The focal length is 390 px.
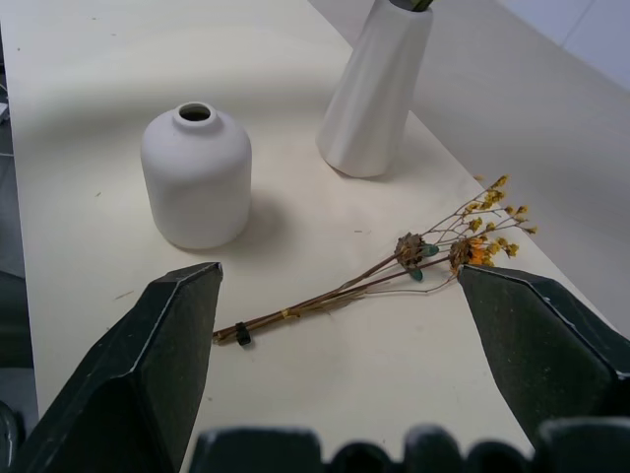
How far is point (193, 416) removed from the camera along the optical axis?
0.079 m

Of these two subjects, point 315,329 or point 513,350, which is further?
point 315,329

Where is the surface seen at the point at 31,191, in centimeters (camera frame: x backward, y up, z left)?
(-28.6, 3.3, 20.7)

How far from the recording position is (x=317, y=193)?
1.137ft

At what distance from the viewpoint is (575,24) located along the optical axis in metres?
0.600

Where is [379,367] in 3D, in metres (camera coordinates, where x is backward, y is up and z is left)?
(-0.256, -0.086, -0.046)

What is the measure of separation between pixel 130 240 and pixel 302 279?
12.7 cm

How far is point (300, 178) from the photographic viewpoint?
0.354 metres

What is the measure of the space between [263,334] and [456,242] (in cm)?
17.4

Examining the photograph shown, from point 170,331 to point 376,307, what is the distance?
229 mm

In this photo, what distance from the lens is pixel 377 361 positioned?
0.849 feet

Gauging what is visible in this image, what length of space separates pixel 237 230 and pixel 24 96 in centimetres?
24.4

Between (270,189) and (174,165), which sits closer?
(174,165)

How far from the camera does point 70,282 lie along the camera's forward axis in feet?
0.822

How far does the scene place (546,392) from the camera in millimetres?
71

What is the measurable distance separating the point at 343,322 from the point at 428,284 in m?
0.080

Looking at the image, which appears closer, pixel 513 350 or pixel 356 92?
pixel 513 350

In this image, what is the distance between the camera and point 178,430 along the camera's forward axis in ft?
0.231

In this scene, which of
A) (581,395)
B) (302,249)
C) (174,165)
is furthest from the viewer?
(302,249)

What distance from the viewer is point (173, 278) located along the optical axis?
0.081 metres

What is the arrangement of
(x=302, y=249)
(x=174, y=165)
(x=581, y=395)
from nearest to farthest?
(x=581, y=395) < (x=174, y=165) < (x=302, y=249)

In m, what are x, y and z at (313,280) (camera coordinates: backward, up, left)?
(-0.288, -0.033, -0.002)

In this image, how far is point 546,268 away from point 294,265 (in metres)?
0.220
